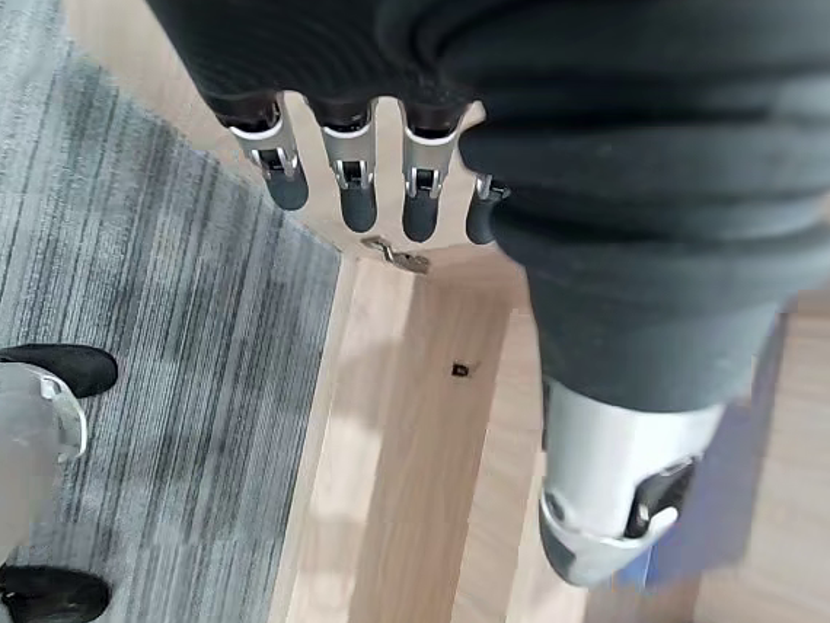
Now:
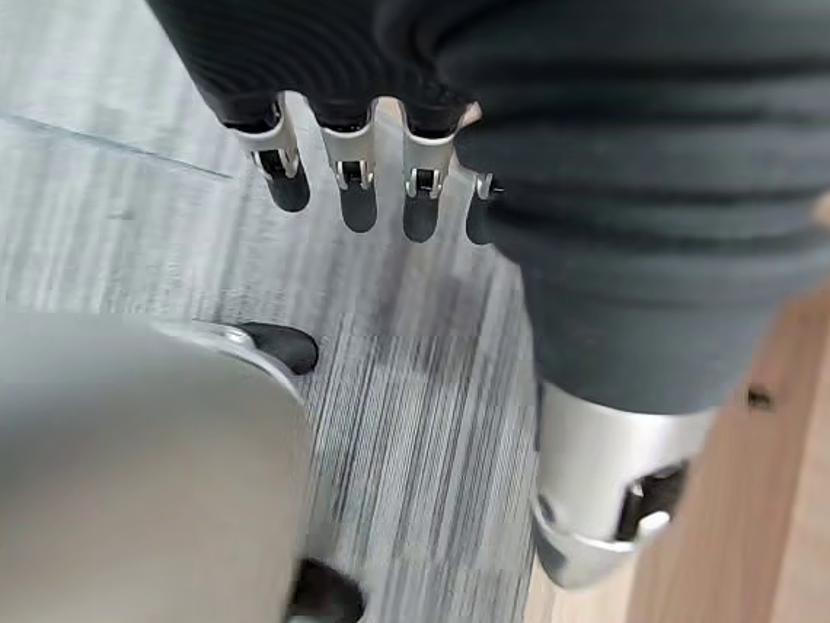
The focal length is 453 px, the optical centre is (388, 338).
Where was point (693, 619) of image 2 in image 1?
[411, 546]
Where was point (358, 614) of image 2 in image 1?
[101, 609]
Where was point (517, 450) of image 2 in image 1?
[274, 427]
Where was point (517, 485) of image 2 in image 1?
[274, 456]
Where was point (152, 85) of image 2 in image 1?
out of view
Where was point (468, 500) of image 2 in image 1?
[223, 480]
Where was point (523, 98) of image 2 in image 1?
on the gripper
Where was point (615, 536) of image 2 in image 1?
on the gripper
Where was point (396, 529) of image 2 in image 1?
[144, 520]
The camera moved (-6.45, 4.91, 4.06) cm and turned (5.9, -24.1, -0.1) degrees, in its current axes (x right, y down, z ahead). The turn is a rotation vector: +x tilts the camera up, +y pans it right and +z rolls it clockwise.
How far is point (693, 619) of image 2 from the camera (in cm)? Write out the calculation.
Same point in image 1: (411, 546)
Lens distortion: small
With the camera's turn undone = (411, 546) rotated by (-5.9, 24.1, 0.1) degrees = (627, 637)
Parallax in x = 627 - 693 = -66 px
Pixels from centre = 627 - 388 = 239 px
Depth = (focal length * move right - pixels from centre * move ahead) / parallax = (453 * (-6.45) - 239 * 4.06) / (-66) = (-2921.85 - 970.34) / (-66) = -3892.19 / (-66) = 59.0 cm
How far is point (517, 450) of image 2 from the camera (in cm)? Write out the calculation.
Same point in image 1: (274, 427)
Lens distortion: small
With the camera's turn undone = (274, 427) rotated by (-5.9, 24.1, 0.1) degrees = (467, 475)
Parallax in x = 467 - 517 = -50 px
Pixels from centre = 467 - 388 = 79 px
Depth = (focal length * move right - pixels from centre * move ahead) / parallax = (453 * (-6.45) - 79 * 4.06) / (-50) = (-2921.85 - 320.74) / (-50) = -3242.59 / (-50) = 64.9 cm
